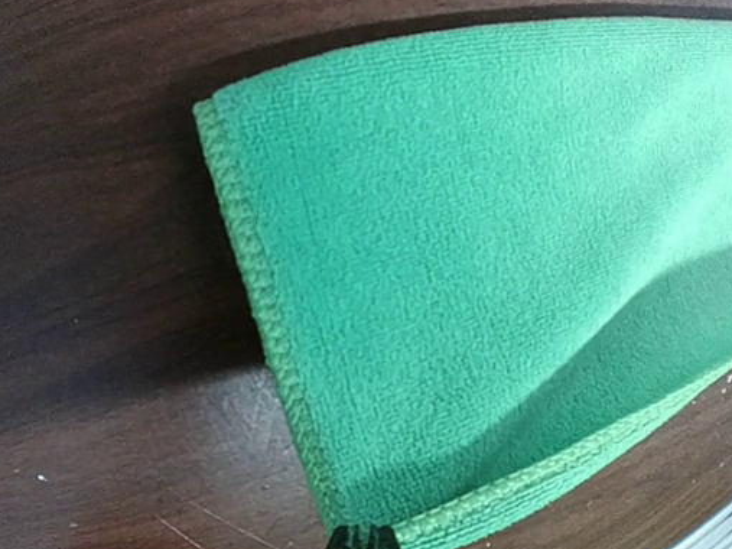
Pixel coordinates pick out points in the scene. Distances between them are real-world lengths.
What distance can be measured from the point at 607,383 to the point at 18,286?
0.17m

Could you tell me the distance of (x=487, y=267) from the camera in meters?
0.12

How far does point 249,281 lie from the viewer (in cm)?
10.7

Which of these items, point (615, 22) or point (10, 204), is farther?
point (615, 22)

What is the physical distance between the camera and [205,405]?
127 millimetres

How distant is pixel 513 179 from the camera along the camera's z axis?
0.12m

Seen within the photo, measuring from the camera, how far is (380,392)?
0.365 feet

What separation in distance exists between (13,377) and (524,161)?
0.15 m

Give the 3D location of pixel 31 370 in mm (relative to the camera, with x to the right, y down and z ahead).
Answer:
(-92, 25, 110)

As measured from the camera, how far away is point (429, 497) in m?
0.10

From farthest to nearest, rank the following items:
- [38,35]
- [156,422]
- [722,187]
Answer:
[722,187]
[156,422]
[38,35]

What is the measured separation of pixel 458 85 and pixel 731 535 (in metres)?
0.39

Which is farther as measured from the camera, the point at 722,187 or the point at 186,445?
the point at 722,187

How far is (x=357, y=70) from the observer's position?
109 millimetres

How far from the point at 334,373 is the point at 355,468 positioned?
0.02m

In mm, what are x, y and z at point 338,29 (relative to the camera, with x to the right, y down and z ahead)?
(-7, -61, 112)

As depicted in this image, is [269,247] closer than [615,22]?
Yes

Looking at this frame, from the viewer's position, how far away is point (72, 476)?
0.395 feet

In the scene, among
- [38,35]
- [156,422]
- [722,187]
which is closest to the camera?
[38,35]

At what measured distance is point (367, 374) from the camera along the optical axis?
0.365ft

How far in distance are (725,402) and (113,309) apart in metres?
0.28

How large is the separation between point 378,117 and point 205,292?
2.40 inches

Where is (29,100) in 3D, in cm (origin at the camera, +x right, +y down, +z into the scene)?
(-8.2, -4.4, 9.4)
